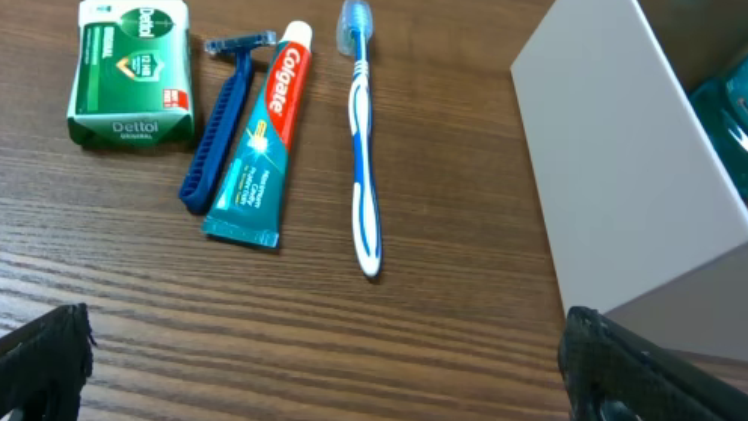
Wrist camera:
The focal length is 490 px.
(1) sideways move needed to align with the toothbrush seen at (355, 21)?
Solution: About 1.7 centimeters right, I think.
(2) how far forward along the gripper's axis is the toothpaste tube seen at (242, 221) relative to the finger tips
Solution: I'd say 11.9 centimeters.
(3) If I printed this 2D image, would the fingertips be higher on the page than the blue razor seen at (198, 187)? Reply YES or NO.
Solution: NO.
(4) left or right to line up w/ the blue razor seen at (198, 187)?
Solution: Left, I think.
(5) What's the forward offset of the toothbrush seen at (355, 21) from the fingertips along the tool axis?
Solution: Approximately 24.1 centimeters.
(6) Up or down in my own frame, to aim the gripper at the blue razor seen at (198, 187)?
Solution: For pointing at the blue razor seen at (198, 187), the required vertical shift in the end effector's frame is down.
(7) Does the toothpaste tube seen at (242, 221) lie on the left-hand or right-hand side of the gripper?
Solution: From what I can see, left.
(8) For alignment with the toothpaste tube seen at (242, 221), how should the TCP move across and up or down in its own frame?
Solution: It's 3.9 centimeters left and 5.4 centimeters down in the gripper's frame.
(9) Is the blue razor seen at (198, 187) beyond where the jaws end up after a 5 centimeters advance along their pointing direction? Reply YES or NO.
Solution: YES
